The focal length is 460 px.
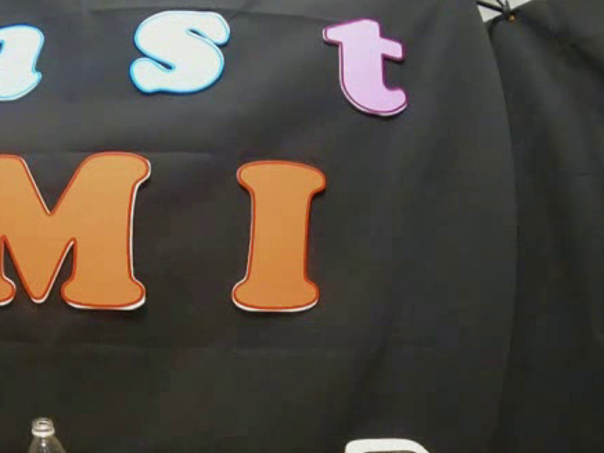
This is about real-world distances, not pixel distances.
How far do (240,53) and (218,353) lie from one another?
66.7cm

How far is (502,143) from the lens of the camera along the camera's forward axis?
99.2 centimetres

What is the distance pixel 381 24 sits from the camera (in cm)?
94.5

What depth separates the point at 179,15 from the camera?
0.807 meters

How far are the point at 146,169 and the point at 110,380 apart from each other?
1.426 ft

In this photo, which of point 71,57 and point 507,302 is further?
point 507,302

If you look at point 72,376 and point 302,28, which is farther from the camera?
point 302,28

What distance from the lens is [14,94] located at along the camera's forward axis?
27.39 inches

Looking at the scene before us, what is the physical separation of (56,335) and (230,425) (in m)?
0.377

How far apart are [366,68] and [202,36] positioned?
350 millimetres

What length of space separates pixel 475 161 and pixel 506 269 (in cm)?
28.3

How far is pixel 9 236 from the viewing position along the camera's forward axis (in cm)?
65.4

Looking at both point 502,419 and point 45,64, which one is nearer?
point 45,64

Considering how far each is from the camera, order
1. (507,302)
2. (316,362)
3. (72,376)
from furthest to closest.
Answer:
(507,302)
(316,362)
(72,376)

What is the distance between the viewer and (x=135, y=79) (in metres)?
0.759

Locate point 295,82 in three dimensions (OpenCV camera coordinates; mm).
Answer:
(-4, -333, 854)

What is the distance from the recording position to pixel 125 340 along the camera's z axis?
0.708m

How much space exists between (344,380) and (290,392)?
0.110 metres

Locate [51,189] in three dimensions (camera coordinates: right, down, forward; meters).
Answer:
(-0.435, -0.092, 0.694)

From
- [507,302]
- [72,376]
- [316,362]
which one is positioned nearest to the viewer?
[72,376]

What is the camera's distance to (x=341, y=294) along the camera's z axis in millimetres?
824

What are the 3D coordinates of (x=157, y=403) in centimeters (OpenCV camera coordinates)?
(-25.8, 35.9, 70.5)

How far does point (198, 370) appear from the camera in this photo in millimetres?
734
